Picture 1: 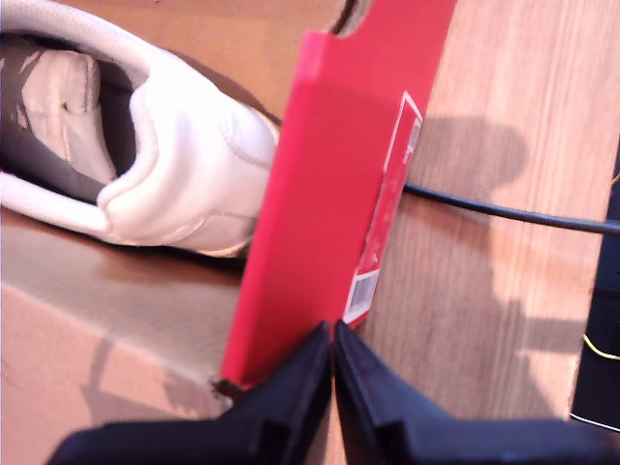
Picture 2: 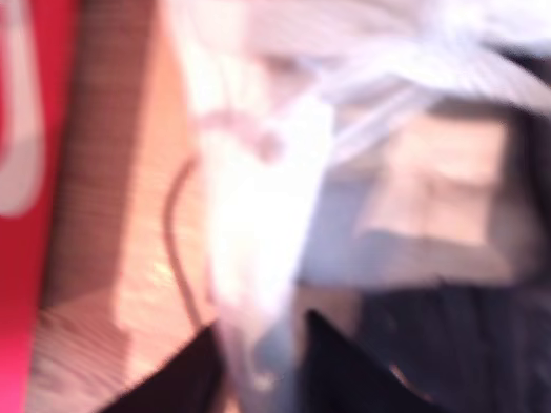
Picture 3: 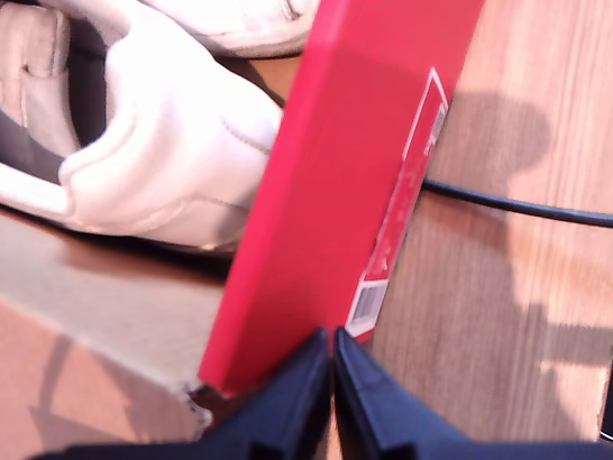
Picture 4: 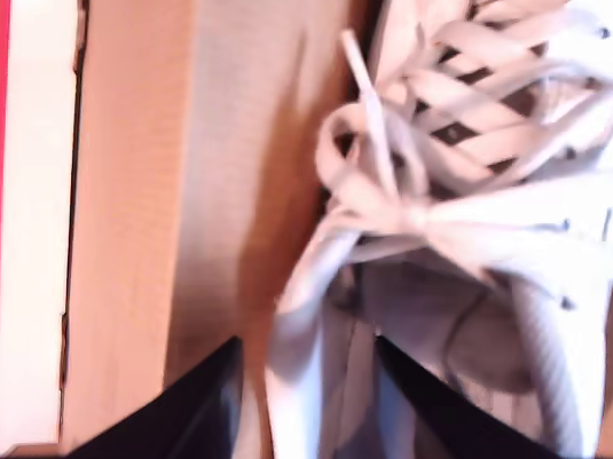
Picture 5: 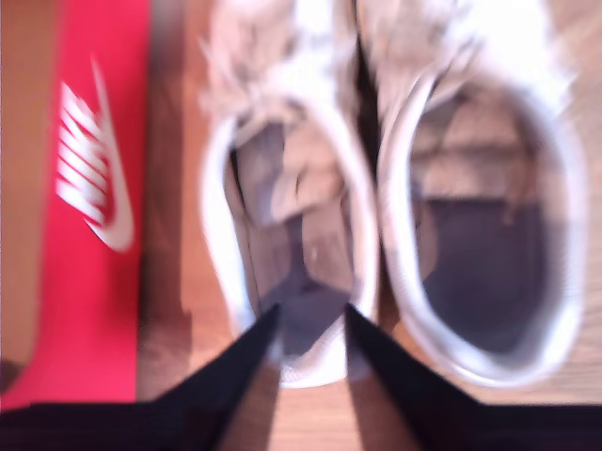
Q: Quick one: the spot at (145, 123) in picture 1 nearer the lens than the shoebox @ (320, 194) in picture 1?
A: No
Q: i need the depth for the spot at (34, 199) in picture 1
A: 0.146 metres
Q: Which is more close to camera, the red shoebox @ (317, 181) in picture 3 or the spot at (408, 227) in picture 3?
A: The red shoebox @ (317, 181) in picture 3
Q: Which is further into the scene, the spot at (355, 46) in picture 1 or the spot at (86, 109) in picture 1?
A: The spot at (86, 109) in picture 1
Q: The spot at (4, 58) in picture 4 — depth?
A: 0.277 metres
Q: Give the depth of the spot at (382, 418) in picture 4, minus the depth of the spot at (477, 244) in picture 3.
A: -0.074 metres
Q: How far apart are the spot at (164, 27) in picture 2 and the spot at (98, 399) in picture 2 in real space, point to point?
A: 0.143 metres
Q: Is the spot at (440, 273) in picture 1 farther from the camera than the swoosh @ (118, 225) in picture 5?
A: No
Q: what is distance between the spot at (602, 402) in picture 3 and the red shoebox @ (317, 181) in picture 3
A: 0.143 metres
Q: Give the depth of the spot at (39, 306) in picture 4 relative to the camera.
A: 0.302 metres
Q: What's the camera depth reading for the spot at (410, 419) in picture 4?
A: 0.099 metres
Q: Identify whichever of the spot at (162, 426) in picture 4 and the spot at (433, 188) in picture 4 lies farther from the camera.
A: The spot at (433, 188) in picture 4
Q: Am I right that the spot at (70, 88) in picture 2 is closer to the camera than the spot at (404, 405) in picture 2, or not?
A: No
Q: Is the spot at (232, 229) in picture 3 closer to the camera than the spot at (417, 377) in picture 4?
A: No
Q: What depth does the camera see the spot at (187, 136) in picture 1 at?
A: 0.131 metres
